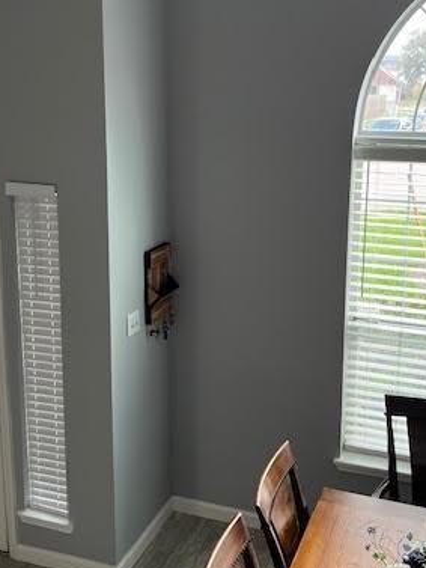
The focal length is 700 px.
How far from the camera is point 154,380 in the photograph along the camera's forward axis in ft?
13.1

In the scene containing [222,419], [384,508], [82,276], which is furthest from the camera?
[222,419]

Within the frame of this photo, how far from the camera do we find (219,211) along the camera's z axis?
3.81 meters

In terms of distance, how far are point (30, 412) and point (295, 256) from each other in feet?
5.25

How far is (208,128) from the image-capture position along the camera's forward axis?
12.2 feet

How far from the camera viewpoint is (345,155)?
11.4 feet

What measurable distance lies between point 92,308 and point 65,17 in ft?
4.45

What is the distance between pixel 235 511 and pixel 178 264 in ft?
4.91

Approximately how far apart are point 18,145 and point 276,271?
1.45 m

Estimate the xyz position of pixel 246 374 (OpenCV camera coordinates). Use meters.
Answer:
(0.19, 0.50, 3.97)

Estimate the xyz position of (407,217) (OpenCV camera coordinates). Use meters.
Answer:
(0.99, -0.34, 3.51)

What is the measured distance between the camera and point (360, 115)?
347 cm

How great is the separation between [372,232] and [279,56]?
1019mm

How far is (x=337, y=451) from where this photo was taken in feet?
12.7

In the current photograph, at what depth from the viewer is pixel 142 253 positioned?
12.1 feet

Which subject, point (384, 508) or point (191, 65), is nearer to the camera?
point (384, 508)

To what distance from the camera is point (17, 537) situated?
3933 millimetres

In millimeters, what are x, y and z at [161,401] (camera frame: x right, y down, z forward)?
(-290, 669, 4104)

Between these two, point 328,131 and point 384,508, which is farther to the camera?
point 328,131

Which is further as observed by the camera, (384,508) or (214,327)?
(214,327)

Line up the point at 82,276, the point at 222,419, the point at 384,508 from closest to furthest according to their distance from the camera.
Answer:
the point at 384,508, the point at 82,276, the point at 222,419

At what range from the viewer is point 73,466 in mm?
3707

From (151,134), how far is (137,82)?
30cm
